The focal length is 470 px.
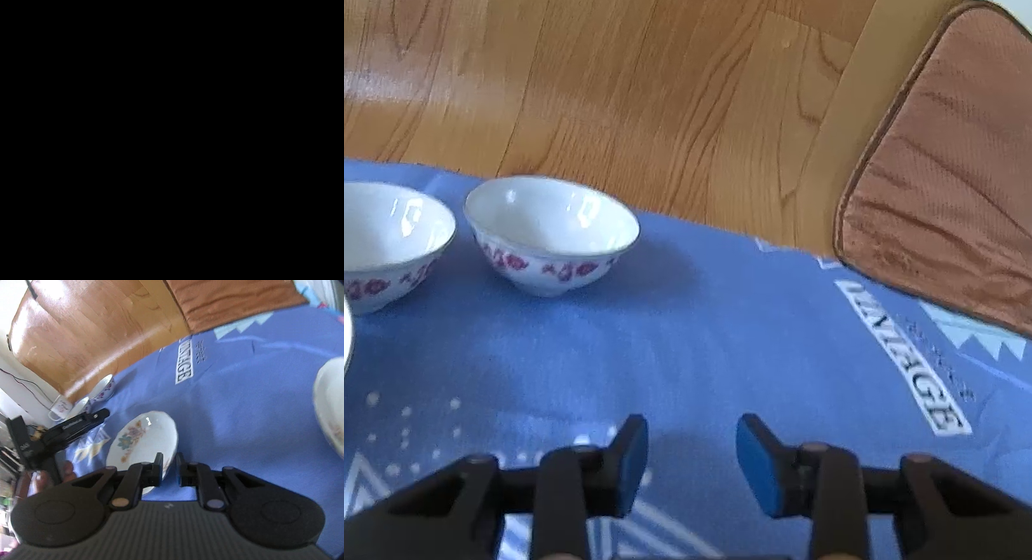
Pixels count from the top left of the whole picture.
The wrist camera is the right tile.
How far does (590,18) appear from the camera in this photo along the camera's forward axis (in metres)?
0.350

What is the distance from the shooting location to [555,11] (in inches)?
13.50

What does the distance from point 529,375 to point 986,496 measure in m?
0.167

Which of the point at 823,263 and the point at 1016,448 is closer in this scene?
the point at 1016,448

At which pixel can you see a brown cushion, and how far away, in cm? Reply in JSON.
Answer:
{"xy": [974, 172], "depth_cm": 43.3}

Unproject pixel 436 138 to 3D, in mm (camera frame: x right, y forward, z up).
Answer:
(-216, 356, 125)

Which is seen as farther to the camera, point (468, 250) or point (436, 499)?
point (468, 250)

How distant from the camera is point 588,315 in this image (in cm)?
23.1

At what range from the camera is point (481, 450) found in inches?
5.74

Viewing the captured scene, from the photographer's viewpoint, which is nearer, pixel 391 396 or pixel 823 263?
pixel 391 396

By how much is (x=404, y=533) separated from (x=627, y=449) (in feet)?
0.200

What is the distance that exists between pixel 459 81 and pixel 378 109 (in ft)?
0.270

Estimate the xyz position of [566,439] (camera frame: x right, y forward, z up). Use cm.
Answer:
(-4.5, 16.3, -5.8)

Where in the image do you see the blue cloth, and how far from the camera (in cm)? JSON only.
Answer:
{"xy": [721, 337], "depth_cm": 25.1}

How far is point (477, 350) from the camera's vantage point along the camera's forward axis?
0.611ft

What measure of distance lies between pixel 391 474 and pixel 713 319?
0.186m

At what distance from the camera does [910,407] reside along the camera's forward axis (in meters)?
0.247

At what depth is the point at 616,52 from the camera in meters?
0.370

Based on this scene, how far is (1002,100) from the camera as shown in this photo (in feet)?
1.267
